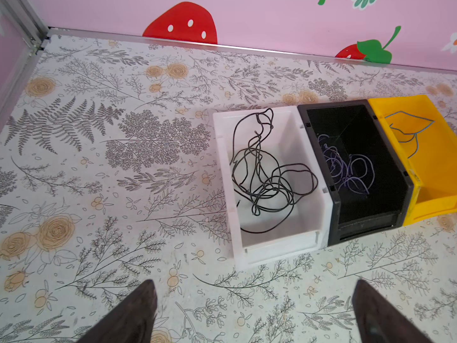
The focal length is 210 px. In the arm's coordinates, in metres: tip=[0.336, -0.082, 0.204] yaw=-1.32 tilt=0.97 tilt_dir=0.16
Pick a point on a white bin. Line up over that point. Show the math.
White bin: at (277, 248)
Spot straight below the gripper: (233, 294)
Gap right in the picture ~ 0.049 m
Gap up in the picture ~ 0.044 m
Picture right, in the arm's axes = (cos(yaw), sin(yaw)) = (cos(-1.32), sin(-1.32)) = (0.248, -0.969)
Picture up, in the arm's axes = (-sin(yaw), cos(yaw)) = (0.969, 0.248)
Move = gap right * picture right + gap up * picture up = 0.049 * (0.248, -0.969) + 0.044 * (0.969, 0.248) = (0.055, -0.037) m
Goal = tip + move = (0.336, -0.082) + (0.055, -0.037) = (0.391, -0.119) m
Distance to move = sqrt(0.055**2 + (-0.037)**2) = 0.066 m
Lined up before moving (within 0.02 m)? 0.066 >= 0.02, so no
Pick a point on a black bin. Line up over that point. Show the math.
Black bin: at (365, 224)
Spot straight below the gripper: (233, 294)
Gap right in the picture ~ 0.174 m
Gap up in the picture ~ 0.076 m
Picture right, in the arm's axes = (cos(yaw), sin(yaw)) = (cos(-1.32), sin(-1.32)) = (0.248, -0.969)
Picture up, in the arm's axes = (-sin(yaw), cos(yaw)) = (0.969, 0.248)
Move = gap right * picture right + gap up * picture up = 0.174 * (0.248, -0.969) + 0.076 * (0.969, 0.248) = (0.117, -0.150) m
Goal = tip + move = (0.336, -0.082) + (0.117, -0.150) = (0.453, -0.232) m
Distance to move = sqrt(0.117**2 + (-0.150)**2) = 0.190 m
Lined up before moving (within 0.02 m)? 0.190 >= 0.02, so no
